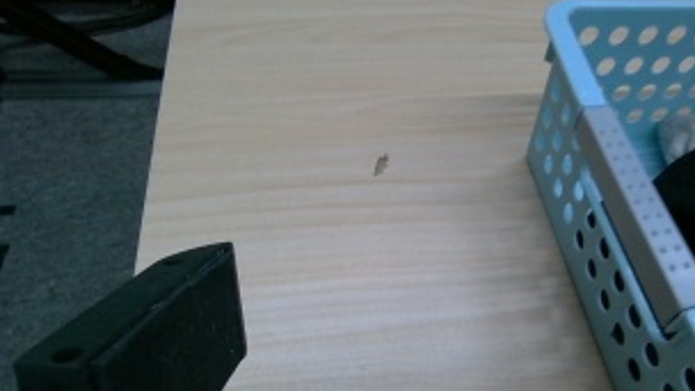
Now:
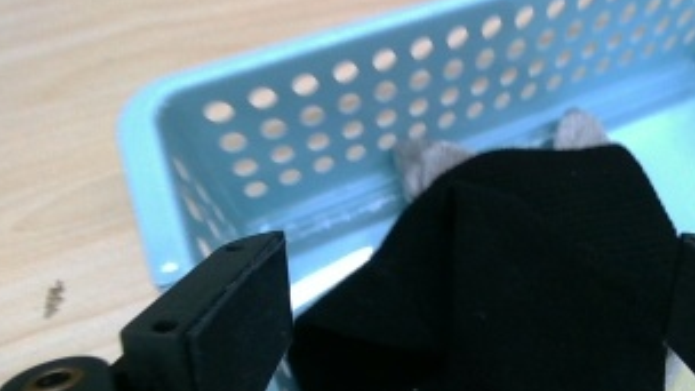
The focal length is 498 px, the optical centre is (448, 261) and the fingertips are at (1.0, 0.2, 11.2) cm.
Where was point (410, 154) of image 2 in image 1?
[680, 125]
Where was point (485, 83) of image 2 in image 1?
out of view
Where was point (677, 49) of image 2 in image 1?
out of view
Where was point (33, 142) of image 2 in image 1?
[374, 65]
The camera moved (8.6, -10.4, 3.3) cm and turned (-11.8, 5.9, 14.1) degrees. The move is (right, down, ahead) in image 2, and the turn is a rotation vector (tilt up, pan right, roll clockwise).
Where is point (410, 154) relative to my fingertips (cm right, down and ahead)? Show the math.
In image 1: (680, 125)
Lens distortion: small
Corrected for the turn = (680, 125) rotated by (11.8, -5.9, -14.1) degrees = (584, -36)
Shift in y = -36 − 154 = -190 px
Pixels from centre = -36 − 261 = -297 px
Depth = (focal length × move down − pixels from centre × move ahead) / shift = (498 × (-10.4) − (-297) × 3.3) / (-190) = (-5179.2 − (-980.1)) / (-190) = -4199.1 / (-190) = 22.1 cm
Right of the camera = (x − centre x) × depth / focal length = (410 − 448) × 22.1 / 498 = -1.7 cm
Down from the camera = (y − centre y) × depth / focal length = (154 − 261) × 22.1 / 498 = -4.7 cm
Offset = (right, down, depth) − fingertips = (-1.7, -4.7, 22.1) − (1.0, 0.2, 11.2) = (-2.7, -4.9, 10.9) cm
Between the fingers? no
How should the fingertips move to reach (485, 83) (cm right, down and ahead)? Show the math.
In image 1: out of view, so can't triangulate
Depth by eye ≈ 22.1 cm
Right of the camera = (x − centre x) × depth / focal length = (485 − 448) × 22.1 / 498 = 1.6 cm
Down from the camera = (y − centre y) × depth / focal length = (83 − 261) × 22.1 / 498 = -7.9 cm
Offset = (right, down, depth) − fingertips = (1.6, -7.9, 22.1) − (1.0, 0.2, 11.2) = (0.6, -8.1, 10.9) cm
Between the fingers? no
